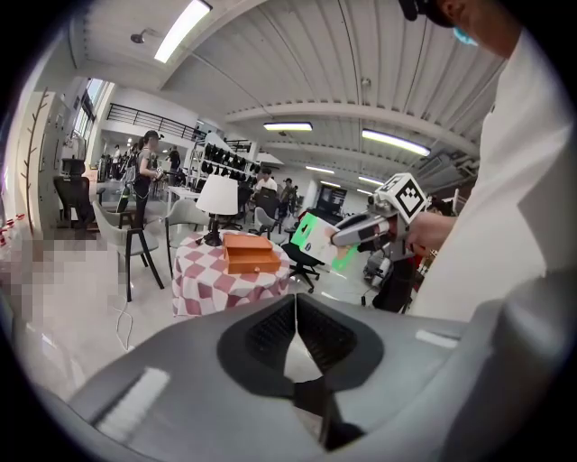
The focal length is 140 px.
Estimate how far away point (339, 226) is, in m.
0.284
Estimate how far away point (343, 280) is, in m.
2.201
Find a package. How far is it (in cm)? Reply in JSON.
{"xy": [313, 235], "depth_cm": 25.7}
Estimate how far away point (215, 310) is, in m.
0.456
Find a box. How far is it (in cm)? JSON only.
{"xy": [247, 254], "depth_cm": 66.3}
